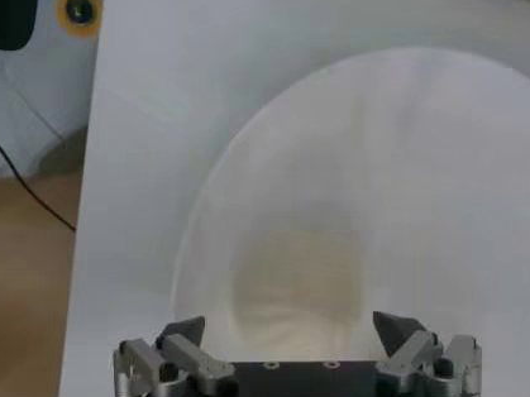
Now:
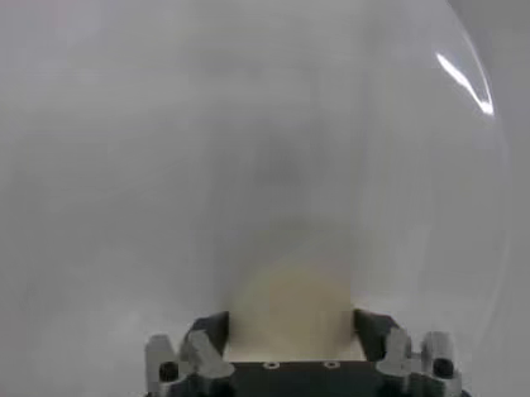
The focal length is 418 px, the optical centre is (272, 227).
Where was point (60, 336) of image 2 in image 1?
hidden
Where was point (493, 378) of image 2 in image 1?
out of view
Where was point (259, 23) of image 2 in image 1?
[440, 153]
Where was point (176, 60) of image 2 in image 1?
[371, 176]
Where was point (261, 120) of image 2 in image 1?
[427, 230]
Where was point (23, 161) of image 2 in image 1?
[251, 242]
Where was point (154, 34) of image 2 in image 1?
[359, 156]
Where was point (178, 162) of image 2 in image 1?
[358, 256]
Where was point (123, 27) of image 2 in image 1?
[338, 149]
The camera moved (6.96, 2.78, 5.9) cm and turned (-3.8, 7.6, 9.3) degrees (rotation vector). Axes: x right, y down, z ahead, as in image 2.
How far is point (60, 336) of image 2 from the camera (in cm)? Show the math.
Match in image 1: hidden, so can't triangulate
Estimated depth ≈ 20.4 cm
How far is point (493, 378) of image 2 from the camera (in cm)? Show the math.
Match in image 1: out of view, so can't triangulate
Estimated depth ≈ 29.1 cm
